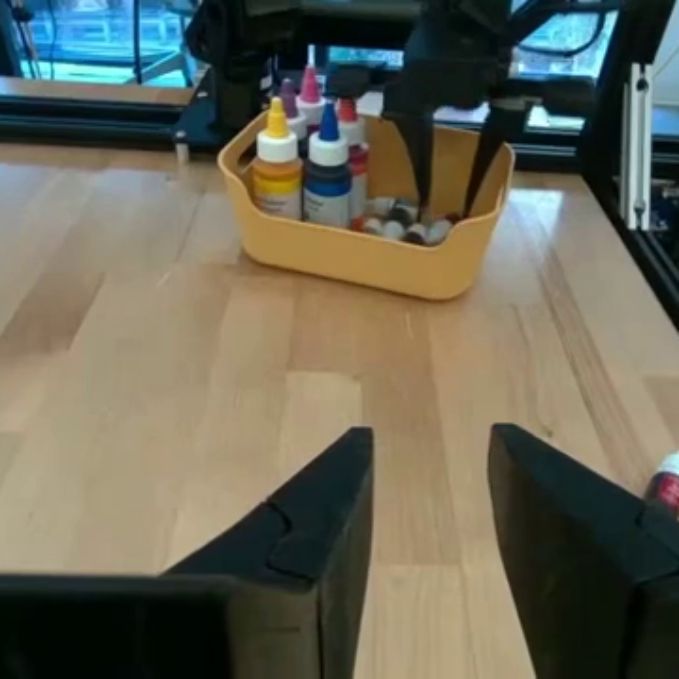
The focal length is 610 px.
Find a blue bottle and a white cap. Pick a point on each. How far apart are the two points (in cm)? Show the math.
Blue bottle: pixel (329, 178), depth ≈ 43.2 cm
White cap: pixel (274, 148), depth ≈ 41.8 cm
Gap across the image ≈ 4.1 cm
Depth gap = 43.2 − 41.8 = 1.4 cm
Distance = √(gap across the image² + depth gap²) = √(4.1² + 1.4²) = 4.3 cm
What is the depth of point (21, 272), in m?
0.447
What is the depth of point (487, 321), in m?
0.445
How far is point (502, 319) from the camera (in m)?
0.447
